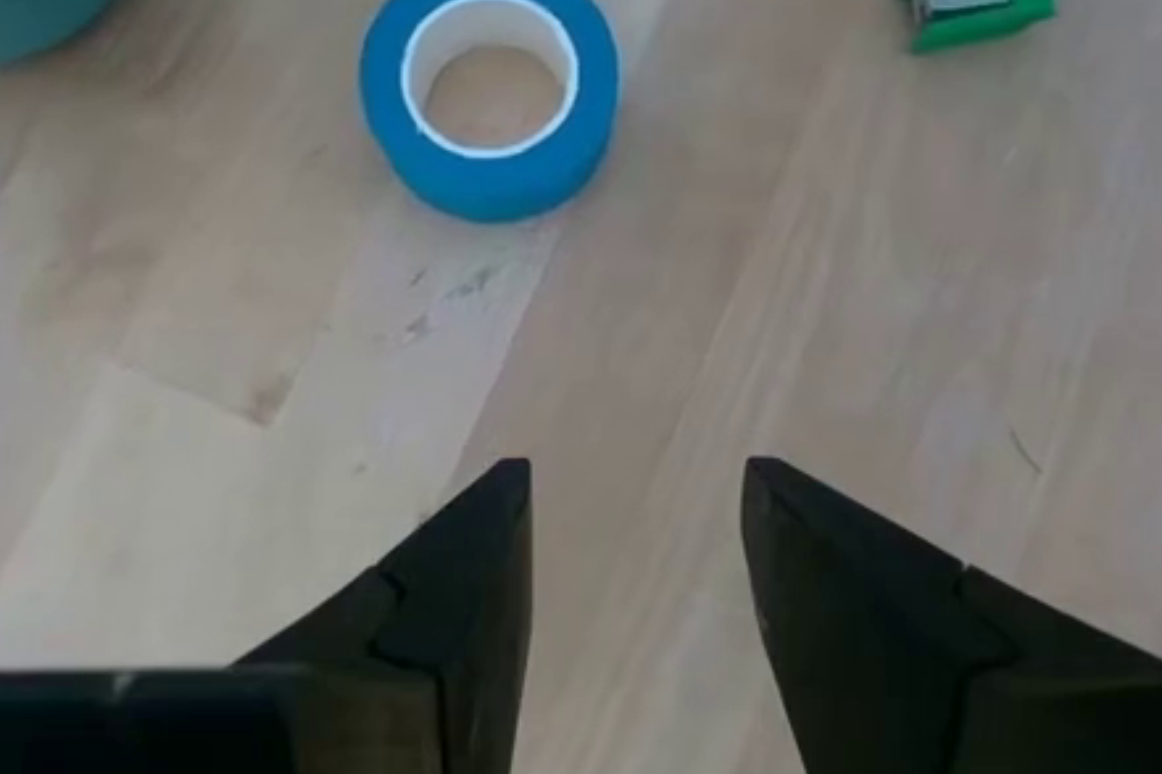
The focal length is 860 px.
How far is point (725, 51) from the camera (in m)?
0.23
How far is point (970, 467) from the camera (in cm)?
21.7
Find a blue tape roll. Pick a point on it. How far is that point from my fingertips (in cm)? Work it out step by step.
Where the fingertips would meet: at (634, 487), depth ≈ 11.0 cm
Blue tape roll: at (486, 1), depth ≈ 20.8 cm
Forward = object depth − fingertip depth = 20.8 − 11.0 = 9.8 cm
Right of the fingertips ≈ -2.7 cm
Down from the fingertips ≈ -10.1 cm
Total distance = √(forward² + right² + down²) = √(9.8² + (-2.7)² + (-10.1)²) = 14.3 cm
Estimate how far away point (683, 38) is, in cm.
23.1
